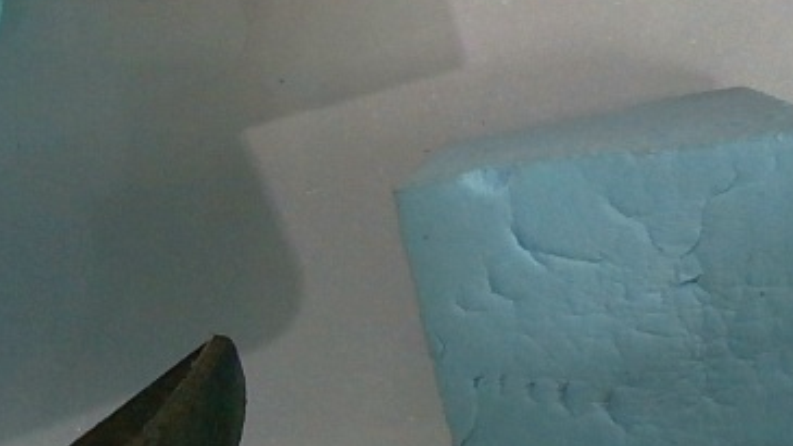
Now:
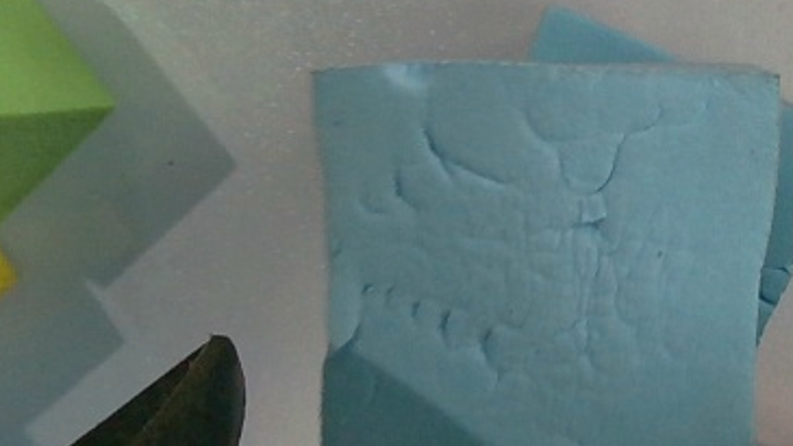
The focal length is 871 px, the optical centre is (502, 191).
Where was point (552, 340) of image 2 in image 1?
moved
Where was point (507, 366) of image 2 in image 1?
moved
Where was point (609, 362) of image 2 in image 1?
moved
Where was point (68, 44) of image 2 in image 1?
out of view
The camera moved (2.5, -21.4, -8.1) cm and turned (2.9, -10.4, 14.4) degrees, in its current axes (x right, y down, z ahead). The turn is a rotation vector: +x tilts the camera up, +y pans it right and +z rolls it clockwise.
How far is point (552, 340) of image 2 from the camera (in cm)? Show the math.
Match in image 1: it moved, so can't triangulate
Depth: about 10.8 cm
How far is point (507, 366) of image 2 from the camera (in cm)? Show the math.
Match in image 1: it moved, so can't triangulate
Depth: about 11.0 cm
